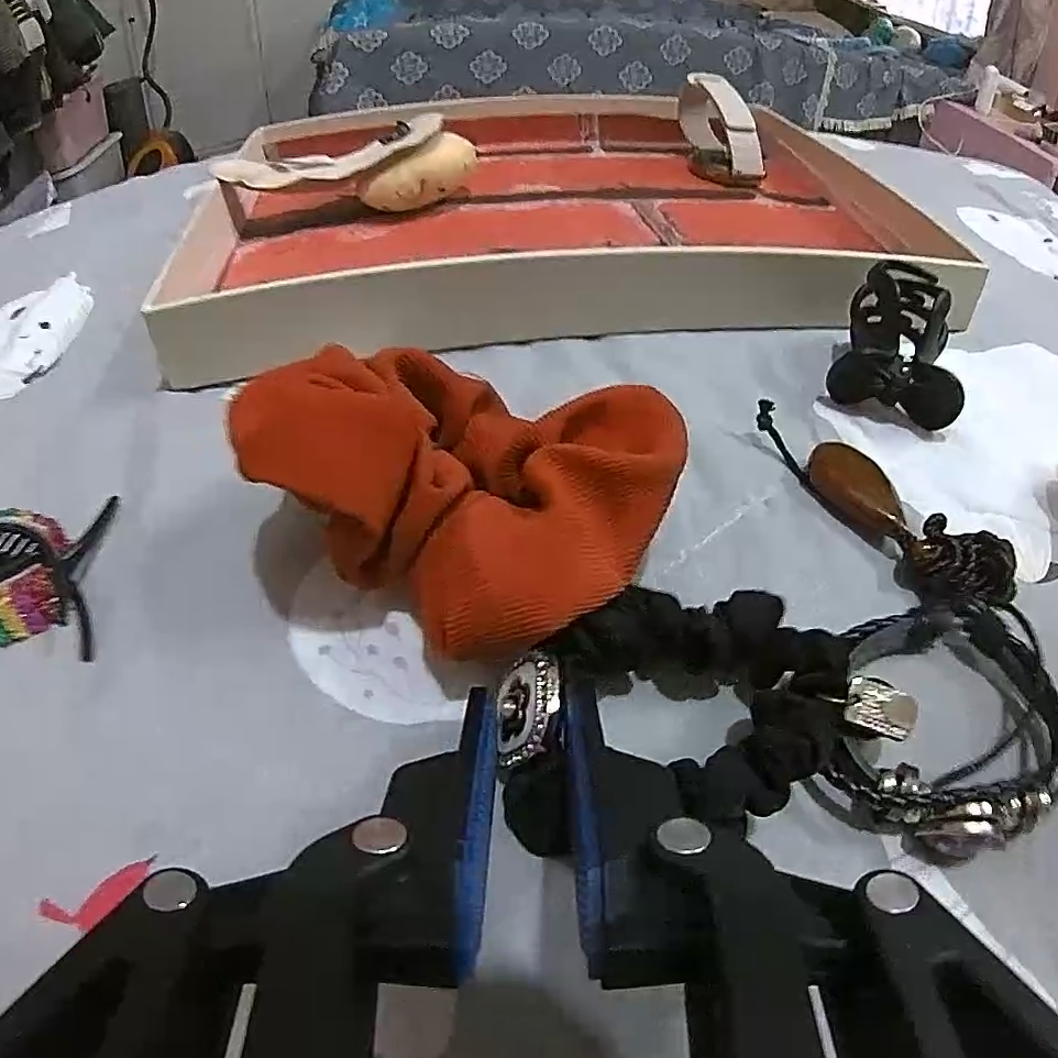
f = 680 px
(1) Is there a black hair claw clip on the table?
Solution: Yes, there is a black claw clip on the table.
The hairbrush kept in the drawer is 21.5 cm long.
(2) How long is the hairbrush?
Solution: The hairbrush is 21.5 cm long.
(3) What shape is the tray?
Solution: The tray is rectangular.
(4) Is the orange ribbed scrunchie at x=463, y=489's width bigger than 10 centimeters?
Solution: no
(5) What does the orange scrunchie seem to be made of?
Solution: It seems to be made of ribbed fabric.
